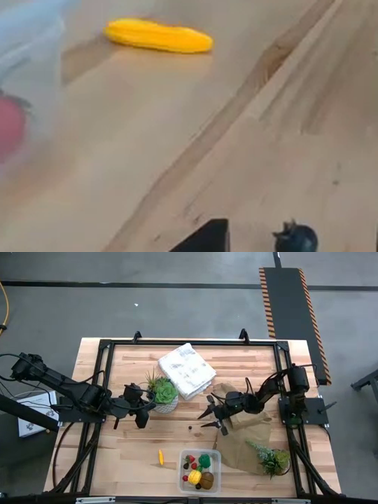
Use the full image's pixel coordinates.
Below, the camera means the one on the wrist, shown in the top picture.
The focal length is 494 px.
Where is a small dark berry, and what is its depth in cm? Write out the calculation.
Position in the image: (295, 245)
Edges: (275, 243), (318, 243)
Size in the image = 318 - 275 = 43 px
True size: about 1.4 cm
Depth = focal length * true size / size in the image = 494 * 1.4 / 43 = 16.1 cm
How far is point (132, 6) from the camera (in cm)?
35.1
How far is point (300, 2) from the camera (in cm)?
37.7
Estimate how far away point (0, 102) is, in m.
0.18
